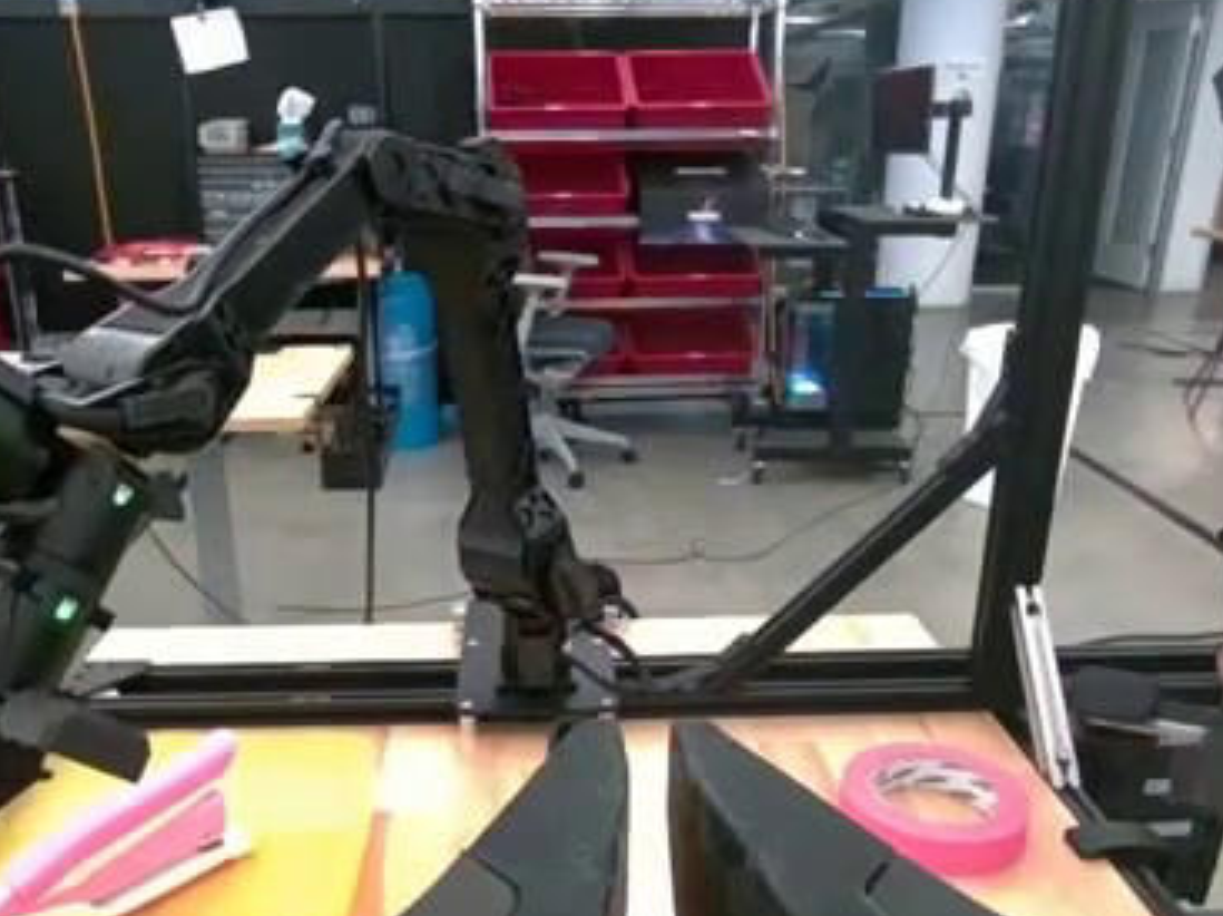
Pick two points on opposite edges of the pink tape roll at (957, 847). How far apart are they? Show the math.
Actual span ≈ 12.3 cm
Edges: (850, 759), (1024, 846)
Apparent span = √((1024 - 850)² + (846 - 759)²) = 195 px
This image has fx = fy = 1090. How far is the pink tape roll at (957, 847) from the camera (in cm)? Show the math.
Distance from the camera = focal length · actual span / apparent span = 1090 · 12.3 / 195 = 68.8 cm
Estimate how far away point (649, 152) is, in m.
3.838
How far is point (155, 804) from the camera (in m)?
0.632
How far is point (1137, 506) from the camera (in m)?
3.656
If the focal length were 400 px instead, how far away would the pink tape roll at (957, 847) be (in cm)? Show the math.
Distance from the camera = focal length · actual span / apparent span = 400 · 12.3 / 195 = 25.2 cm
